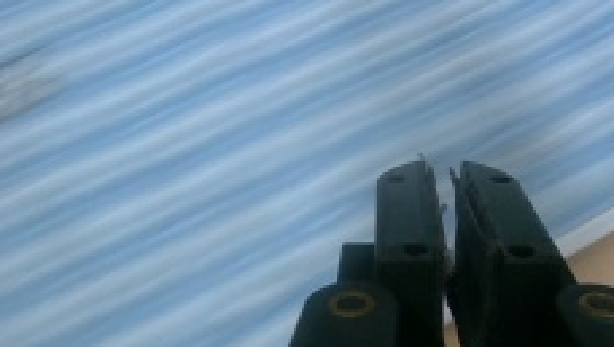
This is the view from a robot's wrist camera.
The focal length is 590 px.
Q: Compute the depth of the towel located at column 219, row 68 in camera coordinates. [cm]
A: Depth: 20.3 centimetres.
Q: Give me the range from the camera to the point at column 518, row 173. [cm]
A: Roughly 18.9 centimetres.
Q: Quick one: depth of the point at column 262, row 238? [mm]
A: The camera is 190 millimetres from the point at column 262, row 238.
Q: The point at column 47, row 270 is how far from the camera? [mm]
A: The depth is 192 millimetres.
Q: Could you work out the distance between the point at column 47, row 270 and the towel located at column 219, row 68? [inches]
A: I get 3.3 inches.
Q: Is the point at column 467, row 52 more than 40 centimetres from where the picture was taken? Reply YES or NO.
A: NO
